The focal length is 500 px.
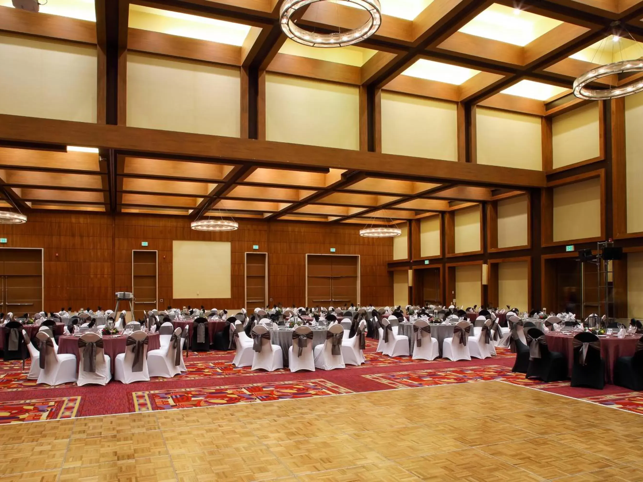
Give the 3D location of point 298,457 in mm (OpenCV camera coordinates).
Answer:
(-218, 2076, 4767)

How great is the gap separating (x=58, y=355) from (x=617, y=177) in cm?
1392

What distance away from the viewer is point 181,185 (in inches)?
639

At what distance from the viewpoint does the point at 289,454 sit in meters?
4.85

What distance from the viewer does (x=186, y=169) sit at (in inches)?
546

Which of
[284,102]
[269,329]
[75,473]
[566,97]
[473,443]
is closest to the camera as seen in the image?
[75,473]

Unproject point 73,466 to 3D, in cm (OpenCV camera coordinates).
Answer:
(-224, 203, 445)

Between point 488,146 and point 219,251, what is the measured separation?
12.4m

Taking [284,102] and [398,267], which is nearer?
[284,102]

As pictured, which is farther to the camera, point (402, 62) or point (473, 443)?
point (402, 62)

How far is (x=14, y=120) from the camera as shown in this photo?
383 inches

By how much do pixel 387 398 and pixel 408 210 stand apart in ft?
47.5

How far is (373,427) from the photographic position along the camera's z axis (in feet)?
19.0

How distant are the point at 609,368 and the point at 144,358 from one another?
7834 mm

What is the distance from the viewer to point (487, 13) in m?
10.9

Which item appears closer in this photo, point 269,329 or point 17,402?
point 17,402

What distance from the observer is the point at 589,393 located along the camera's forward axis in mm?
7611

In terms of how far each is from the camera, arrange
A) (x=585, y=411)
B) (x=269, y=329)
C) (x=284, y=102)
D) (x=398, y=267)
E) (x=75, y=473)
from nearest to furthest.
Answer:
(x=75, y=473) → (x=585, y=411) → (x=269, y=329) → (x=284, y=102) → (x=398, y=267)

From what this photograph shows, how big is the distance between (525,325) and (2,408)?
1102 centimetres

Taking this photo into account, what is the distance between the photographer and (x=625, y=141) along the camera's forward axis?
13.4 metres

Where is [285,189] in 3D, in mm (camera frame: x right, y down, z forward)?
(-1296, -1838, 17652)

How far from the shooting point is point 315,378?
8.93 meters

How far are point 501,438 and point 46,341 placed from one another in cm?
712
